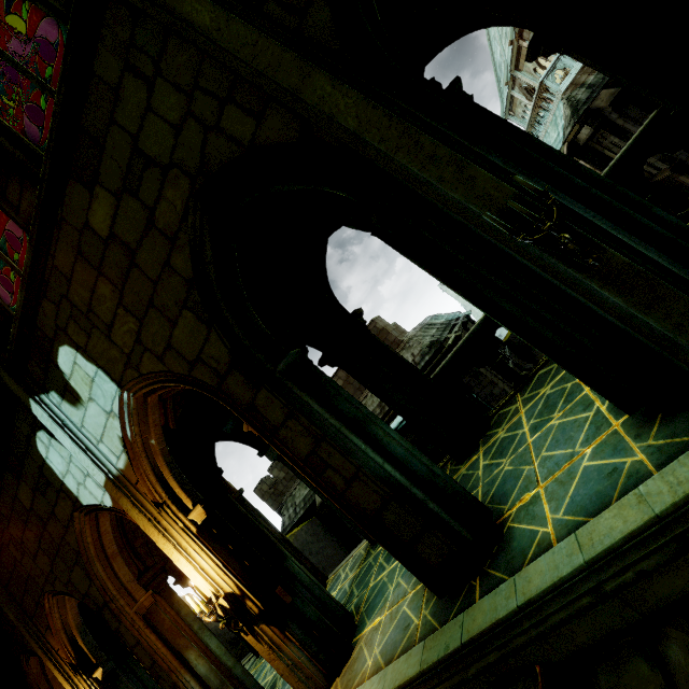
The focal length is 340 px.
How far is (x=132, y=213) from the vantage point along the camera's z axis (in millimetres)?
4168

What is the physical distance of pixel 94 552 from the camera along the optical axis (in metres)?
6.33

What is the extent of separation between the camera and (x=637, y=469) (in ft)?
8.61

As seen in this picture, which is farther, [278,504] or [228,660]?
[278,504]

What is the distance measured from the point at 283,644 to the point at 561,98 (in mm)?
21702

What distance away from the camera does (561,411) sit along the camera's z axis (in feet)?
14.1

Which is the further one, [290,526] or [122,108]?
[290,526]

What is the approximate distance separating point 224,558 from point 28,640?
6920mm

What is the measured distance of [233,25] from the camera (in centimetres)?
308

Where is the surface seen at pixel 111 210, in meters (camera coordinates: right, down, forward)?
(-2.90, -1.67, 4.28)

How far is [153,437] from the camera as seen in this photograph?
5270 mm

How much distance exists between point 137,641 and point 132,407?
4652mm

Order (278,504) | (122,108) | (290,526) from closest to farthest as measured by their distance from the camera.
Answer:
(122,108), (290,526), (278,504)

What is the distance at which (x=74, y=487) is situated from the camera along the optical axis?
234 inches

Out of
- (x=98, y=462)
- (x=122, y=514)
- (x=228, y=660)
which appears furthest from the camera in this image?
(x=228, y=660)

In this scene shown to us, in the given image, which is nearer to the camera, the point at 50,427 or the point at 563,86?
the point at 50,427

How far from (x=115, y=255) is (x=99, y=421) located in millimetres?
2603

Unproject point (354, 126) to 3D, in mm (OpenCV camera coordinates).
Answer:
(85, -1816, 2869)

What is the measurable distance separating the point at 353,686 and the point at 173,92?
698 centimetres

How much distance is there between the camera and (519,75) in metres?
21.5

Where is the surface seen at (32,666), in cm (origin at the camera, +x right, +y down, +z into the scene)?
(-776, 803, 858)

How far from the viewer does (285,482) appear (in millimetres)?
21750

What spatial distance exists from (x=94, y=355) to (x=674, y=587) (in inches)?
254
